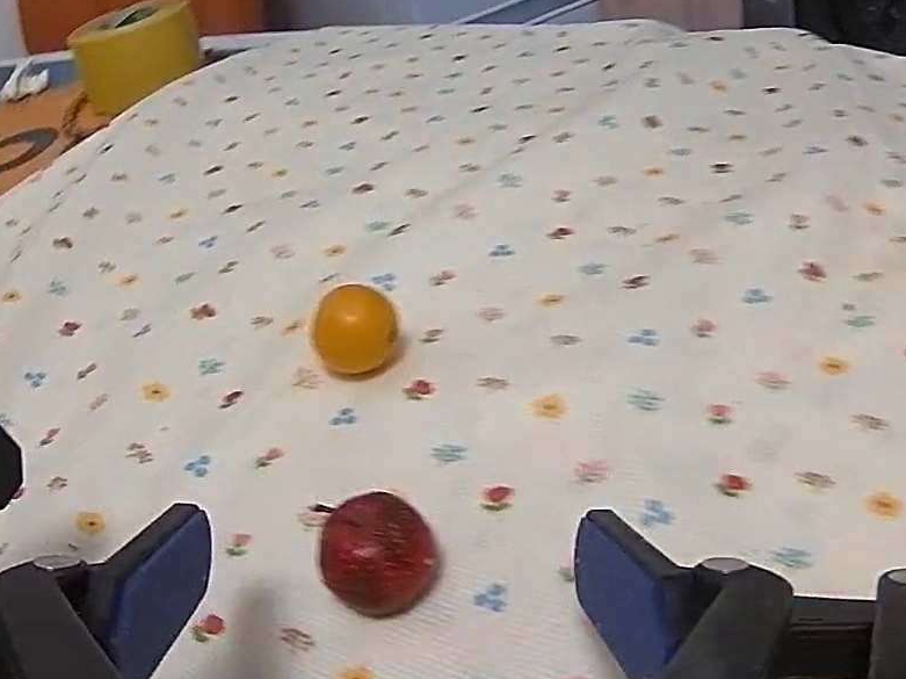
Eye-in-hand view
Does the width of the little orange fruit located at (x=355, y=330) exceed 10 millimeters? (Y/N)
Y
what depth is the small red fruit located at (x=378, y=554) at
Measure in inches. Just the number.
6.9
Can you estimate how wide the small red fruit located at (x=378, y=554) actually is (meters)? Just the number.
0.026
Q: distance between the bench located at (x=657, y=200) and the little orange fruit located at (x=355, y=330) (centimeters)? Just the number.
12.8
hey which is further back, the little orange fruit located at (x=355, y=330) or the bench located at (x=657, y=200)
bench
